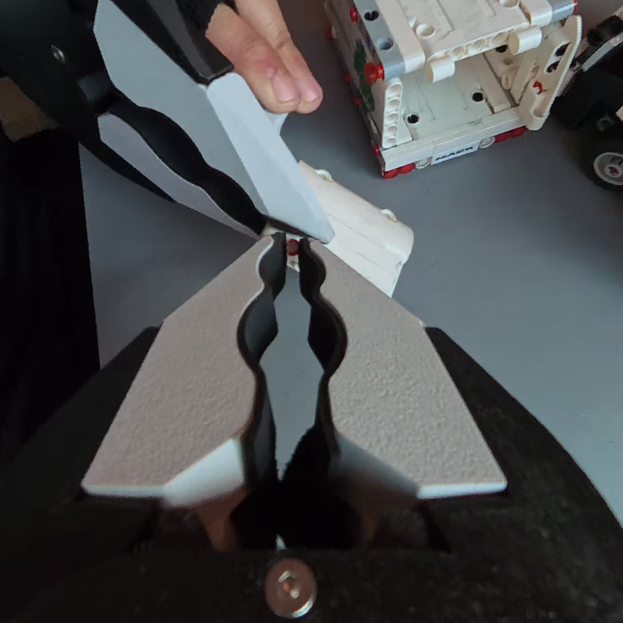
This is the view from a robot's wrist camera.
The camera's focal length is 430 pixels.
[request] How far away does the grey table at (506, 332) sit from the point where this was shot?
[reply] Roughly 200 mm.
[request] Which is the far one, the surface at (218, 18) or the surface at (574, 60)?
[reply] The surface at (574, 60).
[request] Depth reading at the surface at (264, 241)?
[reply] Roughly 126 mm.
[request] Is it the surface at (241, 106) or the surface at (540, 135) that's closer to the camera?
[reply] The surface at (241, 106).
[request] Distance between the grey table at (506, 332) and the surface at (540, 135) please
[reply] Roughly 101 mm.
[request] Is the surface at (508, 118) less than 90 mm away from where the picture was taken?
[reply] No.
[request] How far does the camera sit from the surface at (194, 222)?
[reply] Roughly 224 mm.
